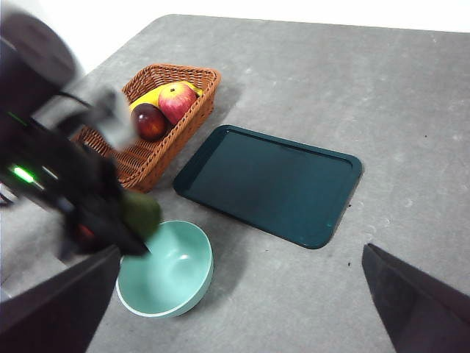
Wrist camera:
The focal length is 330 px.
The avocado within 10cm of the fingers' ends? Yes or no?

No

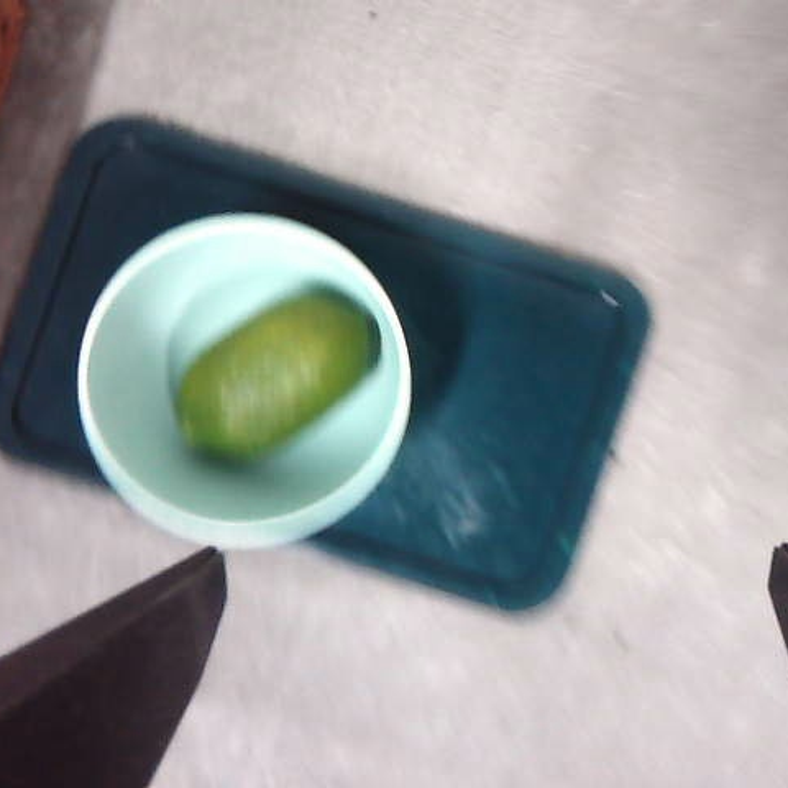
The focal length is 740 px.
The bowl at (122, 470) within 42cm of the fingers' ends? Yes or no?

Yes

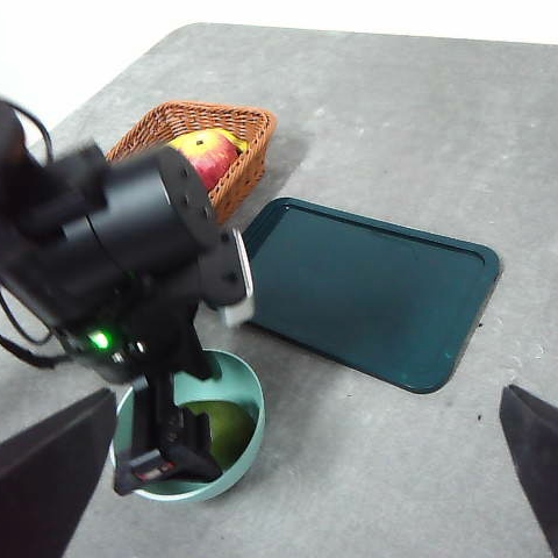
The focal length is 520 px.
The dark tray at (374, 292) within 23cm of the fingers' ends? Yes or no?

No

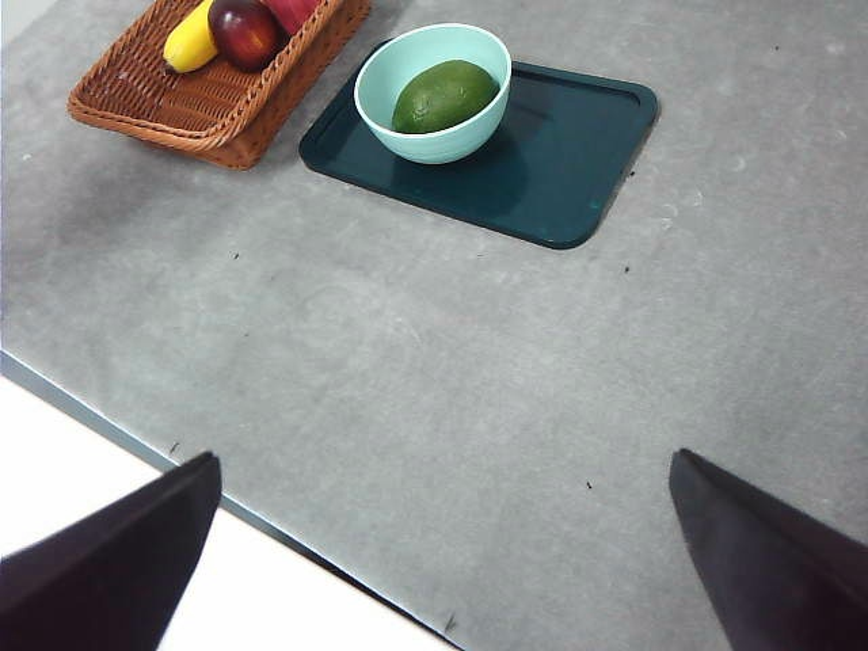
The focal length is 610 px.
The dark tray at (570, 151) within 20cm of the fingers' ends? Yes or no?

No

